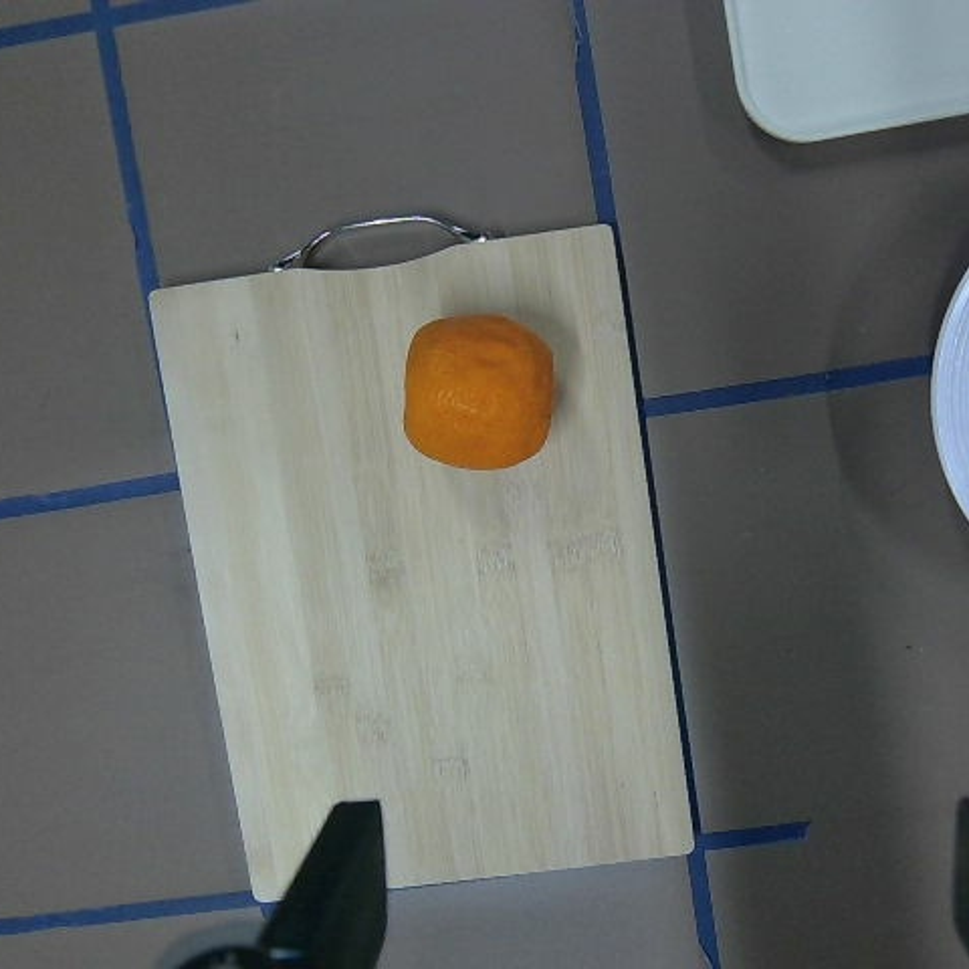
Input: Where do I need to move, side to side and up and down, to be pointing at the orange at pixel (477, 372), in cm? Use signs: + is right and down.
Output: -6, -8
Input: How far in the gripper's pointing direction does the orange at pixel (477, 372) lie beyond the fingertips, in cm?
Output: 26
